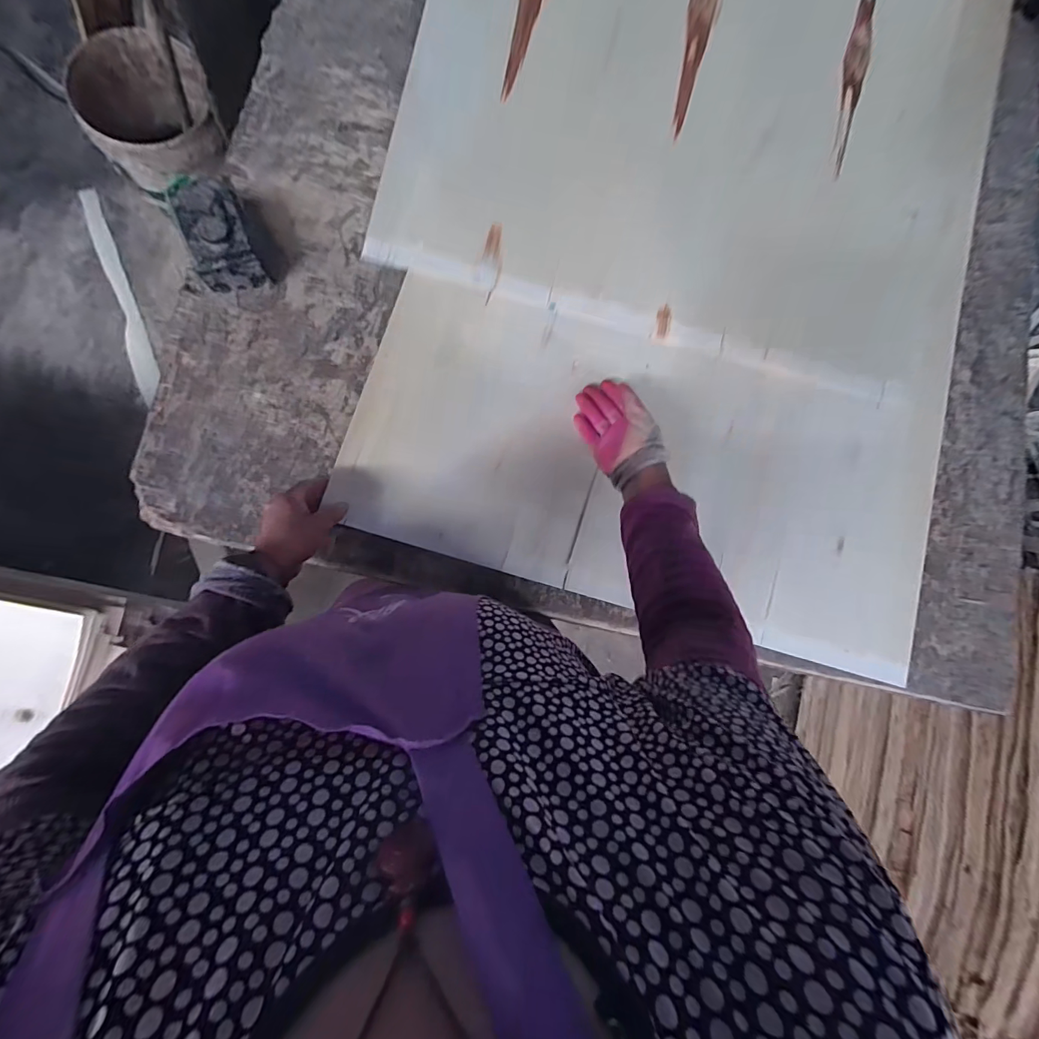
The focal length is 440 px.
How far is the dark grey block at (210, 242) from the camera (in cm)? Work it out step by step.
Edge pixels: (193, 177), (238, 291)
Physical size ≈ 14.8 cm
Size in the image = sqrt((238 - 193)^2 + (291 - 177)^2) = 123 px
Depth = focal length * physical size / size in the image = 440 * 14.8 / 123 = 52.9 cm
